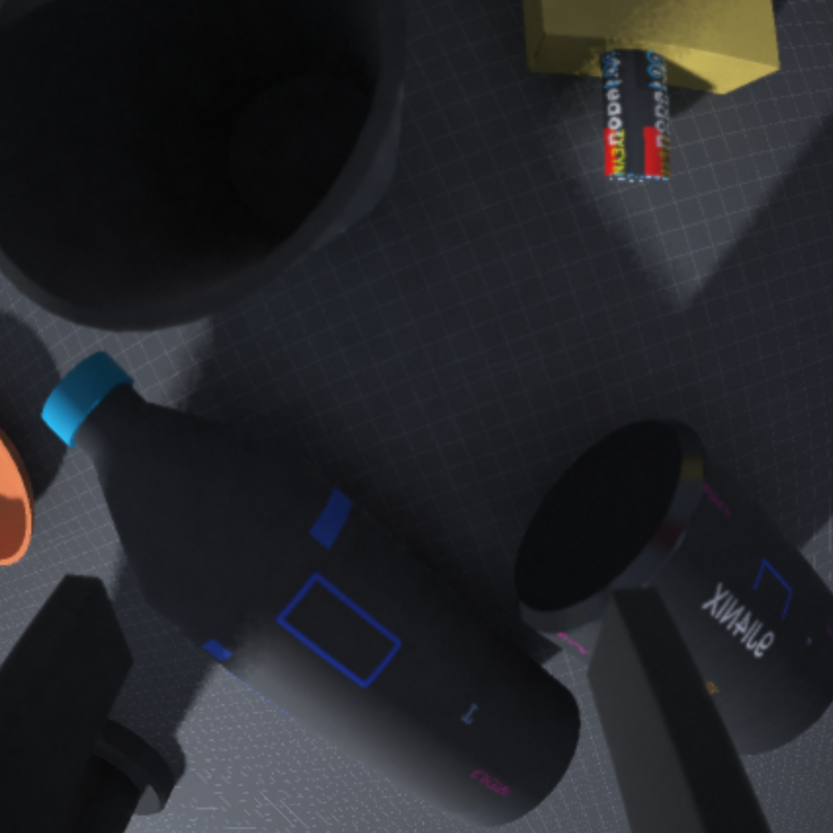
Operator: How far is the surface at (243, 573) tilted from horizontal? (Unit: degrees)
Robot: 29°
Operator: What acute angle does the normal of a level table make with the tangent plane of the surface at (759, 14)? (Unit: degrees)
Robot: 90°
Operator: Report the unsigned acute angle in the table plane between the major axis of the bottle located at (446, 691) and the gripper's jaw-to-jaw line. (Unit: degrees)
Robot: 44°
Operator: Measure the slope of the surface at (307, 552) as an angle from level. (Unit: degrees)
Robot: 55°
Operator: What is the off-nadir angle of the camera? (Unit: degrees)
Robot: 19°
